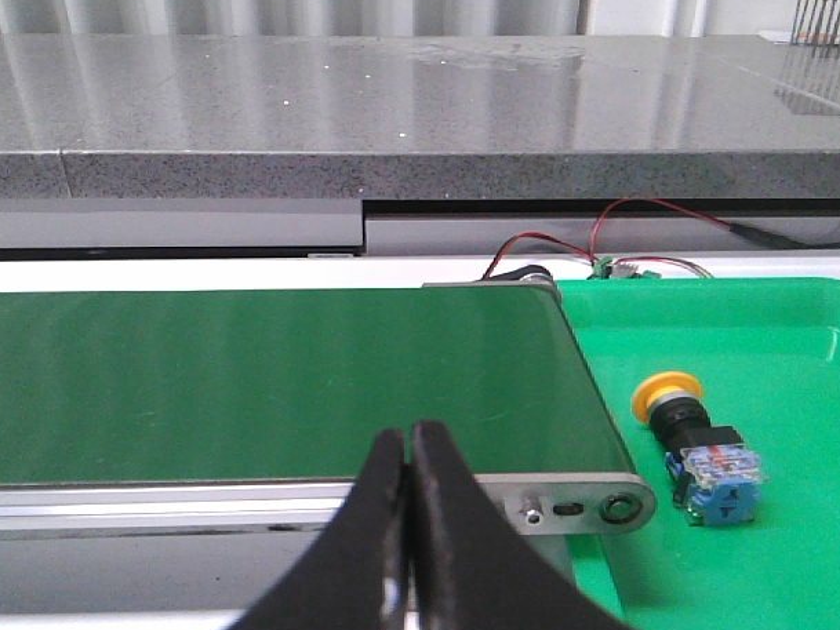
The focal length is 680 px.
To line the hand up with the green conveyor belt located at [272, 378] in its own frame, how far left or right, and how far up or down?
left: 2.6 in, down: 3.0 in
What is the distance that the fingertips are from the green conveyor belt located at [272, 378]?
8.2 in
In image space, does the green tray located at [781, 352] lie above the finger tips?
yes
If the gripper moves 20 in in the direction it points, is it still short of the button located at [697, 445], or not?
no
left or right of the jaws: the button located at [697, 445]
right
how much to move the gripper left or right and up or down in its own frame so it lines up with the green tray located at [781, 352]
right: 9.6 in, down: 4.9 in
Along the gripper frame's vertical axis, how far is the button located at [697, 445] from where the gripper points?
down: 4.5 in
